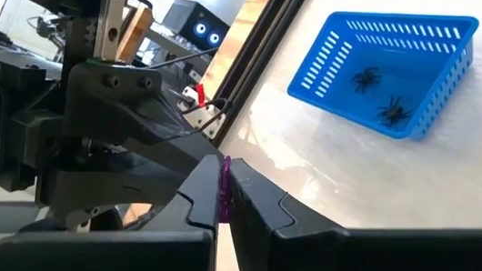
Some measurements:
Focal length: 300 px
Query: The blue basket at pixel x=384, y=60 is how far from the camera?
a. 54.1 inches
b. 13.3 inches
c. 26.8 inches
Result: b.
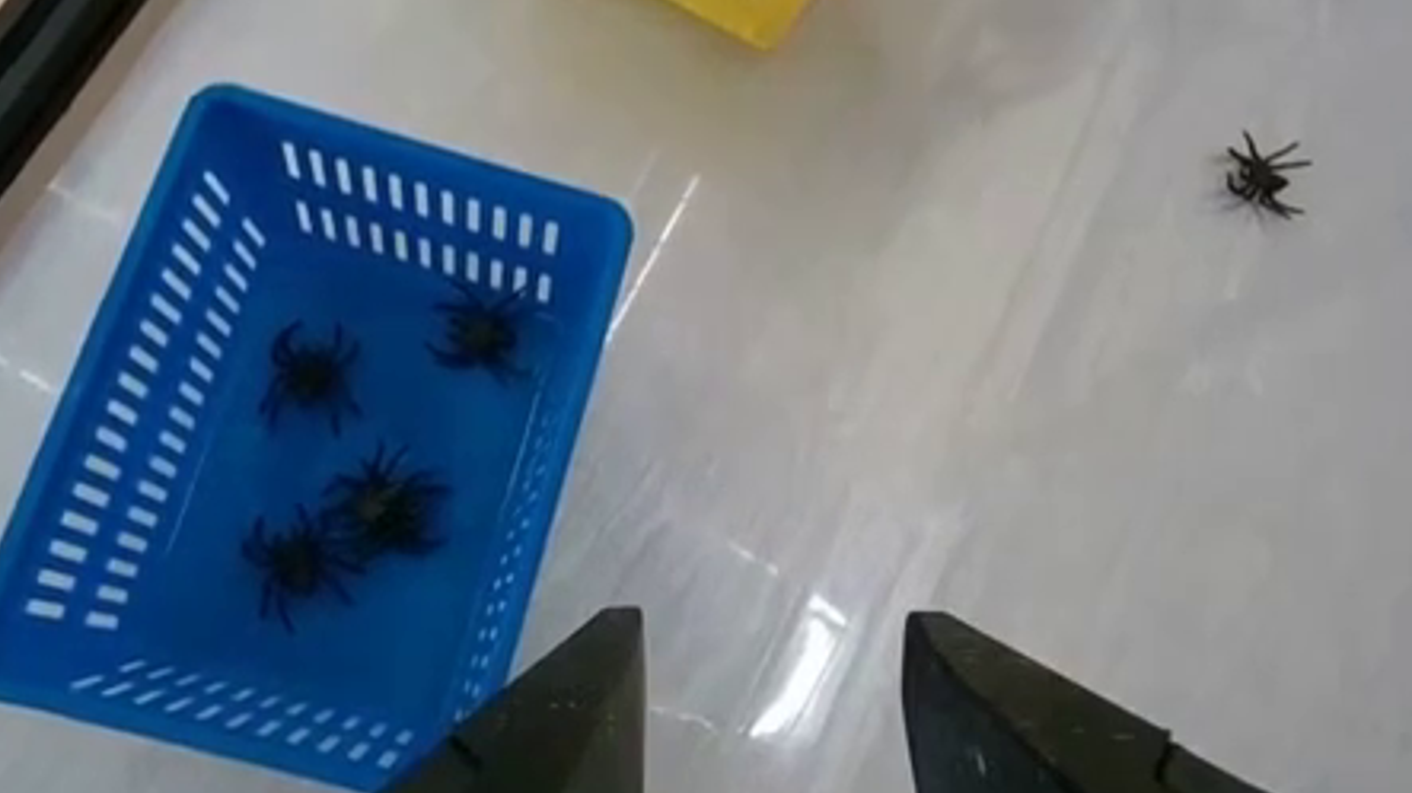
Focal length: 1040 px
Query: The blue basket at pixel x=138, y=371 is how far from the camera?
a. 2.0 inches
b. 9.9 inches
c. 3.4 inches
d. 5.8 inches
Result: b.
